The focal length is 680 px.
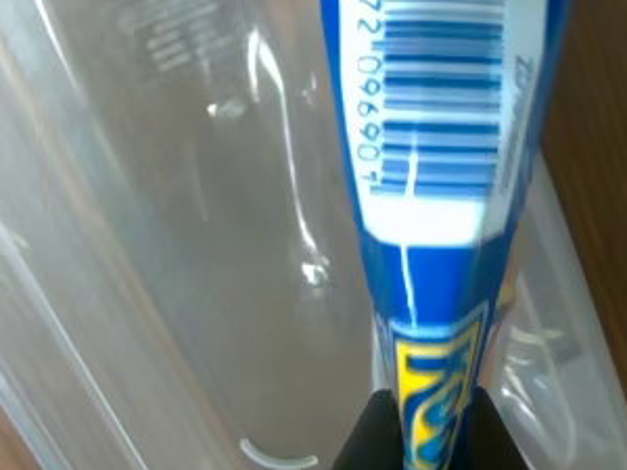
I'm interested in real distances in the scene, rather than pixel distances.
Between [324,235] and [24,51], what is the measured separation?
12.0 cm

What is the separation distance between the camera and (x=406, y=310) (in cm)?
7.1

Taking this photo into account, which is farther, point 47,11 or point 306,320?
point 306,320

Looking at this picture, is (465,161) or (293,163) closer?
(465,161)

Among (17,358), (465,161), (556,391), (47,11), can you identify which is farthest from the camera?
(556,391)

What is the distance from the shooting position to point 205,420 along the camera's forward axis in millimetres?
276

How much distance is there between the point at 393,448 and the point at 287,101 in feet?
0.624

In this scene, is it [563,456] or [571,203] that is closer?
[571,203]

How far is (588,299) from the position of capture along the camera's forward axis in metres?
0.279

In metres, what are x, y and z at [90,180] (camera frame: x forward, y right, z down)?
(0.252, -0.076, -0.020)

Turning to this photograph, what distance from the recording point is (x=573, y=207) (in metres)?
0.269

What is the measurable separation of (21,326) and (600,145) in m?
0.230

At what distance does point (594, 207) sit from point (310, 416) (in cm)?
14.5

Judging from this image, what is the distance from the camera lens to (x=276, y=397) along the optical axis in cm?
27.6

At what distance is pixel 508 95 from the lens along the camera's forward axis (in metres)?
0.065

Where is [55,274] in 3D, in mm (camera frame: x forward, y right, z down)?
(259, -89, 13)

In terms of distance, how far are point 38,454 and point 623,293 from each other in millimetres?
240

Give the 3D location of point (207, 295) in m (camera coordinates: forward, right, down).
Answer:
(0.265, -0.038, 0.022)

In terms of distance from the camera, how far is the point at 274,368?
0.273m

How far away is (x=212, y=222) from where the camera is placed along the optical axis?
25.9cm

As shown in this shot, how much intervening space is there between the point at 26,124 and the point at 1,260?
0.158 ft

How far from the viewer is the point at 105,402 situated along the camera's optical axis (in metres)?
0.271

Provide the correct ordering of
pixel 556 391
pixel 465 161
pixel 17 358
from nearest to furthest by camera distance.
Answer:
pixel 465 161 → pixel 17 358 → pixel 556 391
